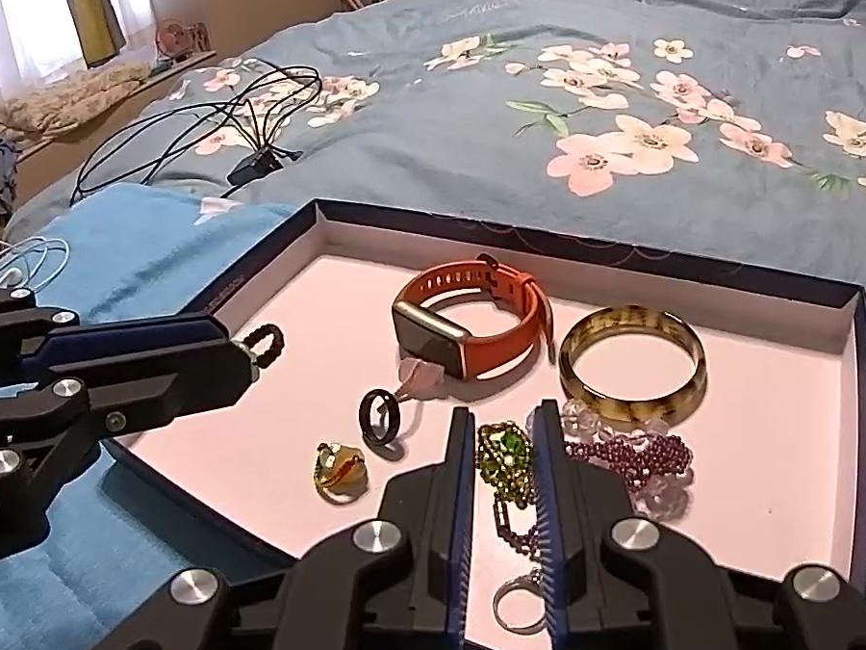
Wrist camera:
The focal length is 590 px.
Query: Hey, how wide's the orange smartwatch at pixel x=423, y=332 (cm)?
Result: A grasp on the orange smartwatch at pixel x=423, y=332 requires a jaw opening of about 6.9 centimeters.
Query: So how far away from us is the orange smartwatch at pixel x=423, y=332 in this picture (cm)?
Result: From where the picture was taken, the orange smartwatch at pixel x=423, y=332 is about 24.8 centimeters away.
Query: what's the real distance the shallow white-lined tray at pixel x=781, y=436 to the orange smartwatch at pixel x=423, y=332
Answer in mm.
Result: In the real scene, the shallow white-lined tray at pixel x=781, y=436 and the orange smartwatch at pixel x=423, y=332 are separated by 153 millimeters, point to point.
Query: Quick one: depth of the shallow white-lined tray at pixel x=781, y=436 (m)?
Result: Looking through the camera, the shallow white-lined tray at pixel x=781, y=436 is about 0.207 meters away.
